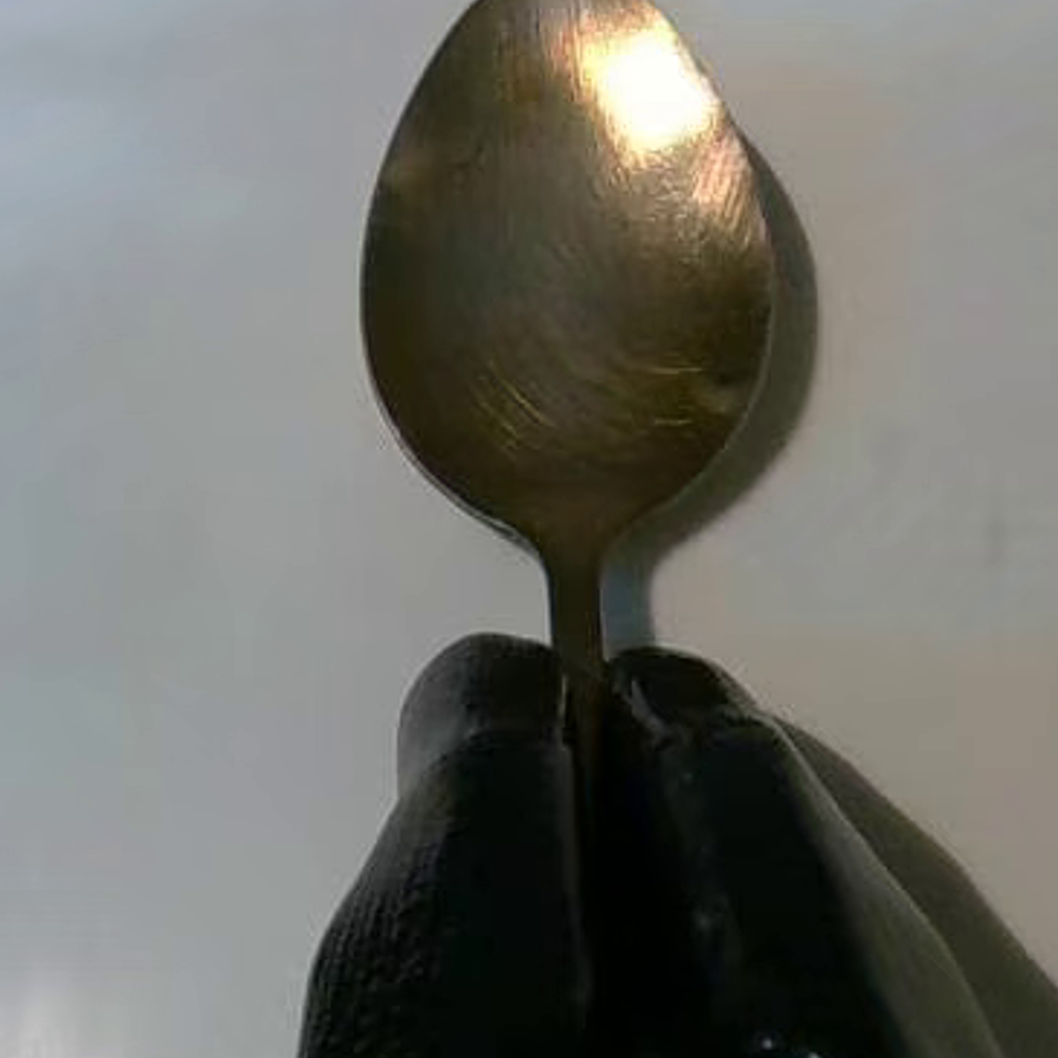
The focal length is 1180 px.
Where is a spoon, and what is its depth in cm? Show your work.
Pixel: (572, 239)
Edge pixels: (434, 482), (701, 68)
Apparent span = sqrt((701 - 434)^2 + (482 - 68)^2) = 493 px
Actual span: about 5.1 cm
Depth = focal length * actual span / apparent span = 1180 * 5.1 / 493 = 12.2 cm
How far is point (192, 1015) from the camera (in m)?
0.103
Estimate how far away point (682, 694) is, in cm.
10.0
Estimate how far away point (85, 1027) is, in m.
0.104
